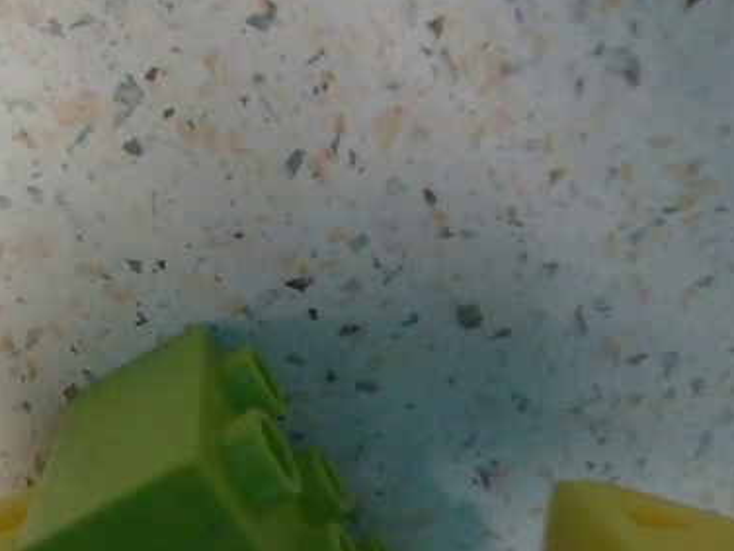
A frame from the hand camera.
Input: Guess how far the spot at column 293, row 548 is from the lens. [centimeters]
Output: 7.8
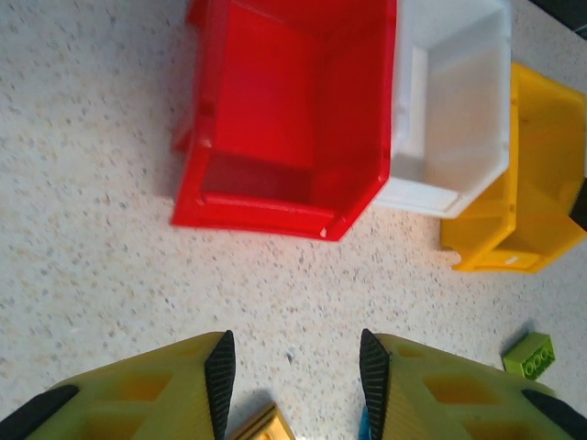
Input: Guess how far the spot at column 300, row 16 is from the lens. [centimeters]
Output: 26.5
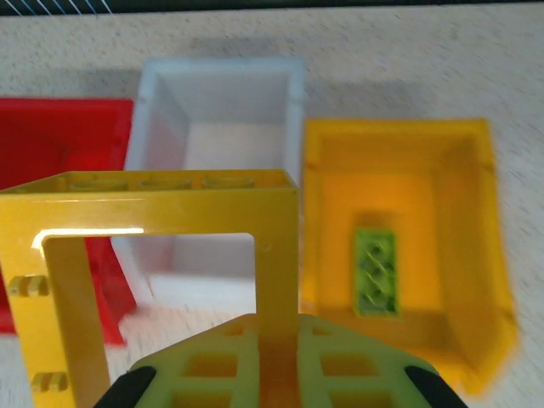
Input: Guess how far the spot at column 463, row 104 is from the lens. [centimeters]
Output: 30.1
